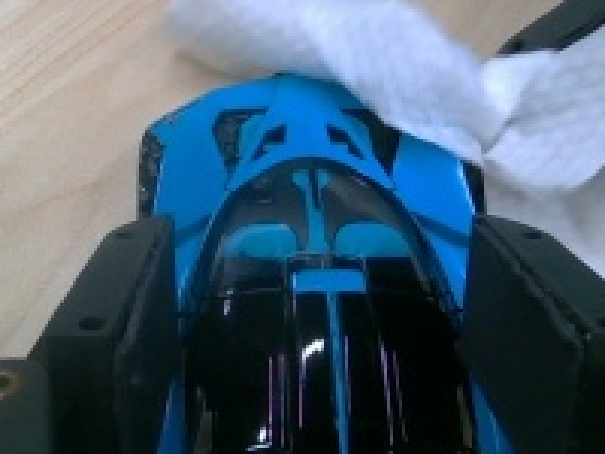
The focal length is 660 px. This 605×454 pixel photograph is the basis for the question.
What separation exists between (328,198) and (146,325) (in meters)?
0.06

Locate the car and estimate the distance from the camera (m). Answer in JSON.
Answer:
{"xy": [331, 319], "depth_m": 0.100}

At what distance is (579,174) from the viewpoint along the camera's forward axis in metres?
0.12

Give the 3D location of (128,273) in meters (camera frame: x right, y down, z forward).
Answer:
(-0.022, 0.006, 0.081)

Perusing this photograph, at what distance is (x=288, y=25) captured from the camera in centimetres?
14.3

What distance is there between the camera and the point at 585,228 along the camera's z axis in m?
0.14

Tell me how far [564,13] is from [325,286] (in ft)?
0.27

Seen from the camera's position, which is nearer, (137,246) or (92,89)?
(137,246)

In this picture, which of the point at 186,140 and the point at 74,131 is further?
the point at 74,131

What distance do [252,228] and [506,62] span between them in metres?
0.06

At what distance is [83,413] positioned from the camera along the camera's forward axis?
69 millimetres

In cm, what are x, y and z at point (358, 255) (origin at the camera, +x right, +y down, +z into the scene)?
(0.9, 0.5, 11.5)

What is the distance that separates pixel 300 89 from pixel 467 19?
6.9 cm

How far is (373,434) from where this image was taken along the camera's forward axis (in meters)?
0.09

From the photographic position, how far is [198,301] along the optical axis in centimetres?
10.3

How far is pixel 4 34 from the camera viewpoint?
168 millimetres

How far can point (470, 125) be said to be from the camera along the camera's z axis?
132mm

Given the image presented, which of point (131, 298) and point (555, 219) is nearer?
point (131, 298)
